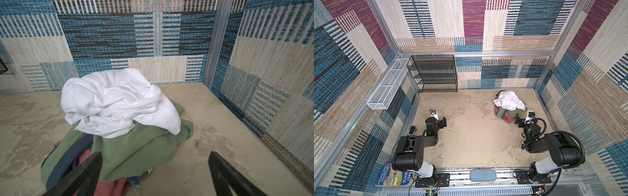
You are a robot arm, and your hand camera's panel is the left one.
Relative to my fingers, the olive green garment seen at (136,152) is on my left.
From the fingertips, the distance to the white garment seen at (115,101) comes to 11.1 centimetres.
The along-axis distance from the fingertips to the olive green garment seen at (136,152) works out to 4.5 centimetres.
